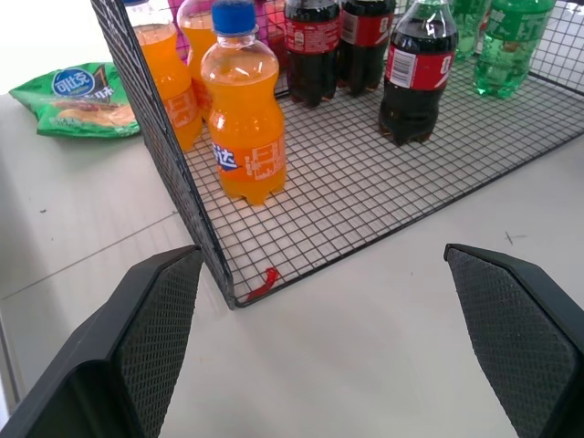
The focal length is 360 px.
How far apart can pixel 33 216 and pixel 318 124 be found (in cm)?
31.4

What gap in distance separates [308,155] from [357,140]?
0.059 metres

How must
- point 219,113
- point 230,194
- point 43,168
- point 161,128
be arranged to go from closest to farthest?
1. point 161,128
2. point 219,113
3. point 230,194
4. point 43,168

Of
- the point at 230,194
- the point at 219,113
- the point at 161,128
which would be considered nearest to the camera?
the point at 161,128

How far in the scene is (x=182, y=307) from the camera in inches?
3.46

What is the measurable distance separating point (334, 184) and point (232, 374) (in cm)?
19.8

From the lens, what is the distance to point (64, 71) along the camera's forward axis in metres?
0.483

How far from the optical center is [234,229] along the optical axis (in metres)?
0.317

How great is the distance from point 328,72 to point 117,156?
0.849 ft

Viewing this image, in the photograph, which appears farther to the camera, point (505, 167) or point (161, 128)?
point (505, 167)

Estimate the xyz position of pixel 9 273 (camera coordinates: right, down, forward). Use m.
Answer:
(-0.238, 0.045, 0.299)

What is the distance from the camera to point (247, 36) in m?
0.245

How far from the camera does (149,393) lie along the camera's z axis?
6.8 centimetres

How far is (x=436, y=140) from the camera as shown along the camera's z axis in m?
0.393

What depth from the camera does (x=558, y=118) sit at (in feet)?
1.347

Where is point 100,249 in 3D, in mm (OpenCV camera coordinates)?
(-167, 26, 312)

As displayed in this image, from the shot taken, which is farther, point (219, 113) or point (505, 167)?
point (505, 167)

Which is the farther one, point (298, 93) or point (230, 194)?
point (298, 93)

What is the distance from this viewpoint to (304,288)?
0.268 meters

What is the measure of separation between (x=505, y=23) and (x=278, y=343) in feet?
1.350

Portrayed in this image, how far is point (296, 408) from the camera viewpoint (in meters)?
0.210

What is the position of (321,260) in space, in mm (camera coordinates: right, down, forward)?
(24, 32, 286)

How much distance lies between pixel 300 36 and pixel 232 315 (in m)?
0.294
